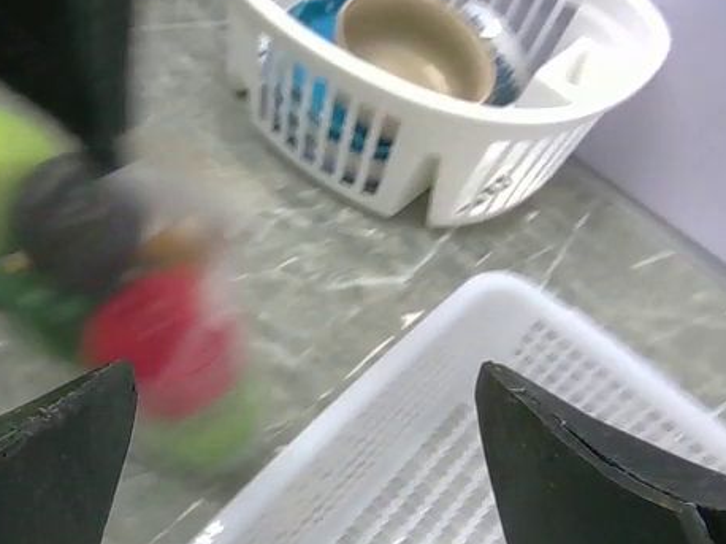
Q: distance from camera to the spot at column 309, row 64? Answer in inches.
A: about 18.8in
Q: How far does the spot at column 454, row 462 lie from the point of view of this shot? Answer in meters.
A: about 0.459m
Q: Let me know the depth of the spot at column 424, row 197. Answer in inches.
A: about 24.4in
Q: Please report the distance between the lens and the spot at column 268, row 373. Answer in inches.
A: about 18.4in
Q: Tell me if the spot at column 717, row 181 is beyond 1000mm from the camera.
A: no
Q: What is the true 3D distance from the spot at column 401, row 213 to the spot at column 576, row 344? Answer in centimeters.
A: about 22.2cm
